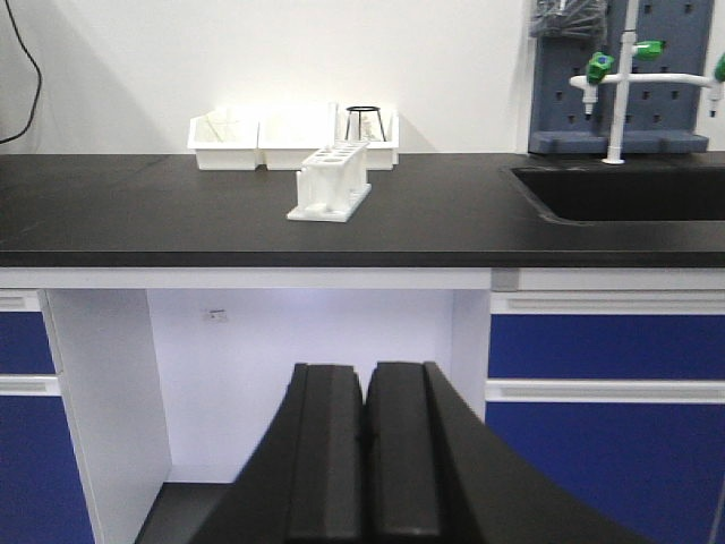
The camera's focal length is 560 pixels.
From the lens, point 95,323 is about 98.3 cm away.
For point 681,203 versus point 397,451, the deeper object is point 681,203.
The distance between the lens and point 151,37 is 139.1 cm.
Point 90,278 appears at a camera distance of 79.7 cm.
